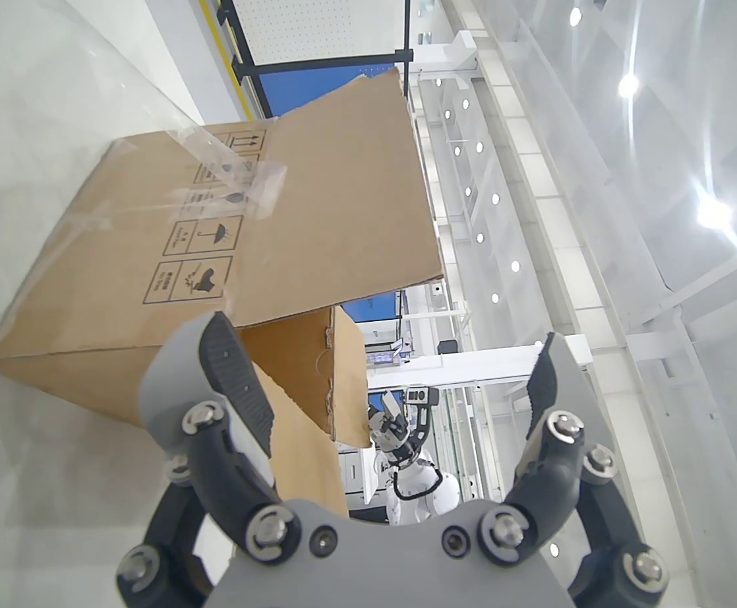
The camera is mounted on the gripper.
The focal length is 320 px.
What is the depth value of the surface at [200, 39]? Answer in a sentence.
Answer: It's roughly 1.64 m from the lens.
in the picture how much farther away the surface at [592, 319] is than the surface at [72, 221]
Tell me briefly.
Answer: Around 5.91 m, I think.
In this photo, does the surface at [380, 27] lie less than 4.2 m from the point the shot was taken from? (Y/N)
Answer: Y.
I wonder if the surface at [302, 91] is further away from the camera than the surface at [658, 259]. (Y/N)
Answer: N.
